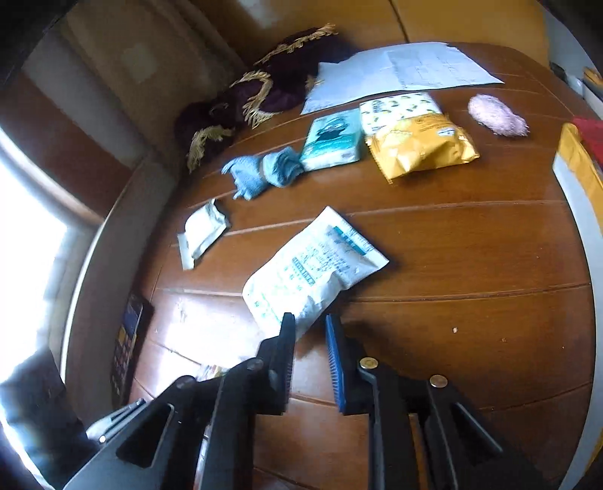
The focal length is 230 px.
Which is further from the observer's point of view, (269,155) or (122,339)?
(122,339)

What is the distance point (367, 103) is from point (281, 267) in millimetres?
187

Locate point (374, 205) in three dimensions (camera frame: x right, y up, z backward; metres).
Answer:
(0.049, 0.039, -0.163)

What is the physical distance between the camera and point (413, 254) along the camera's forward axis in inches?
5.27

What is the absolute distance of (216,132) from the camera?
13.30 inches

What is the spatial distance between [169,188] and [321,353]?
43.4 cm

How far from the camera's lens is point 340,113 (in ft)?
0.69

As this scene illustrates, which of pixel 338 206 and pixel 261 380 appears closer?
pixel 261 380

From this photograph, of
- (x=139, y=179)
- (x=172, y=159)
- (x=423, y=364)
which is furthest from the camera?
(x=172, y=159)

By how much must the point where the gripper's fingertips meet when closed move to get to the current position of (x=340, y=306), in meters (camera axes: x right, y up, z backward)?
(0.020, 0.007, -0.012)

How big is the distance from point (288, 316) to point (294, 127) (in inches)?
10.28

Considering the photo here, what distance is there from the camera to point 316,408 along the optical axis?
0.384 ft

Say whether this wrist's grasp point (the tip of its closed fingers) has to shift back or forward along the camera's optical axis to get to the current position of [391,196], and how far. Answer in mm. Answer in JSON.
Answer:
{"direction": "forward", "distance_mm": 31}

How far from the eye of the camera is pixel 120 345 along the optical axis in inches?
9.51

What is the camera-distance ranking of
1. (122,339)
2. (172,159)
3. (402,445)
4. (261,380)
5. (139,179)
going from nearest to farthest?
(402,445), (261,380), (122,339), (139,179), (172,159)

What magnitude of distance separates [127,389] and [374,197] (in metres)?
0.37

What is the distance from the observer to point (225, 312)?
0.18 metres

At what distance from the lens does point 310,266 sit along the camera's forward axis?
143 mm

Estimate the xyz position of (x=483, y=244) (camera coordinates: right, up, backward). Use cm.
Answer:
(10.9, 0.9, -11.3)

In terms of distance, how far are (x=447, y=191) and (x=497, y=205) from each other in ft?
0.13

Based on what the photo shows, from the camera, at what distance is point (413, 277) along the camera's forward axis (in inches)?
5.02

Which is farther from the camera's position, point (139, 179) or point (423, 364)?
point (139, 179)

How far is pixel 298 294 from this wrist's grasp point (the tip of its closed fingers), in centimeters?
1.9

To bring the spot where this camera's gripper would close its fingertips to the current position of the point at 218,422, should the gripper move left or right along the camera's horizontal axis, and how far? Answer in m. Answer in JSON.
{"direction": "left", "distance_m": 0.026}

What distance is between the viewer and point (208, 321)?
187 millimetres

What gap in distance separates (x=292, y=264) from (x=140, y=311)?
0.23 meters

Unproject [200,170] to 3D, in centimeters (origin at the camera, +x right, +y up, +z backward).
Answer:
(-19.2, 16.1, -36.7)
